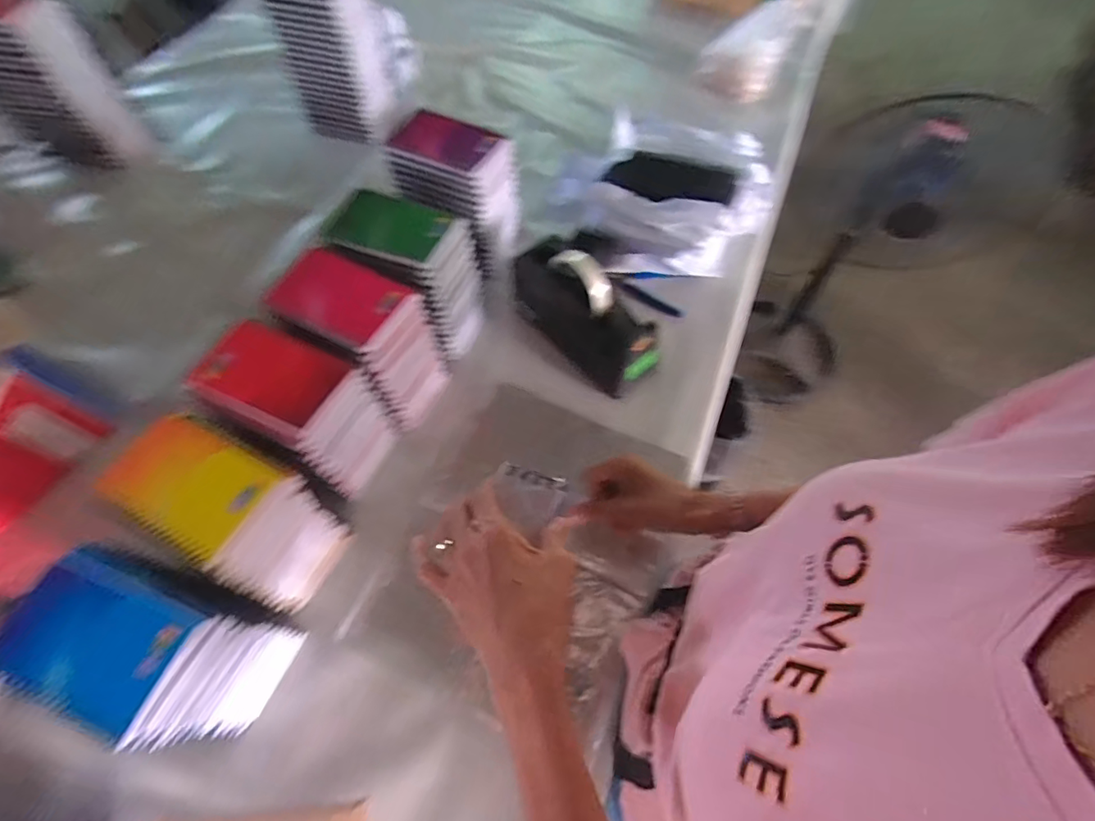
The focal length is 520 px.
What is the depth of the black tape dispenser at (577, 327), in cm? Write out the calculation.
Edge pixels: (525, 250), (641, 377)
True size ≈ 21.0 cm
Size in pixels = √((641 - 525)² + (377 - 250)²) = 172 px
Depth = focal length × true size / size in pixels = 520 × 21.0 / 172 = 63.5 cm
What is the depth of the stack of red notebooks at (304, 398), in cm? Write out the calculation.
Edge pixels: (217, 343), (386, 455)
True size ≈ 21.2 cm
Size in pixels = √((386 - 217)² + (455 - 343)²) = 203 px
Depth = focal length × true size / size in pixels = 520 × 21.2 / 203 = 54.3 cm
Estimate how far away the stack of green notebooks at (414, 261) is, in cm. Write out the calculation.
Edge pixels: (347, 201), (481, 327)
True size ≈ 22.5 cm
Size in pixels = √((481 - 347)² + (327 - 201)²) = 184 px
Depth = focal length × true size / size in pixels = 520 × 22.5 / 184 = 63.6 cm
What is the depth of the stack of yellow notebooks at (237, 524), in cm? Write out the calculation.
Edge pixels: (129, 444), (328, 573)
True size ≈ 22.4 cm
Size in pixels = √((328 - 129)² + (573 - 444)²) = 237 px
Depth = focal length × true size / size in pixels = 520 × 22.4 / 237 = 49.1 cm
